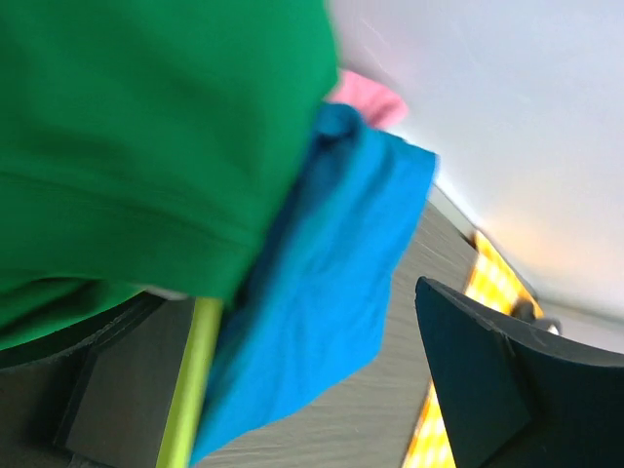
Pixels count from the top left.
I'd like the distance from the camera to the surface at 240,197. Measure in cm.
12.8 cm
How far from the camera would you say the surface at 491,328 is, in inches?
3.6 in
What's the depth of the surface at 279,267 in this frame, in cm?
16.6 cm
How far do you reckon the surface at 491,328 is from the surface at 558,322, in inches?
29.1 in
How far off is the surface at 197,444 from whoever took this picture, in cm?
17.5 cm
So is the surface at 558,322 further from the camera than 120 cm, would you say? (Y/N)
N
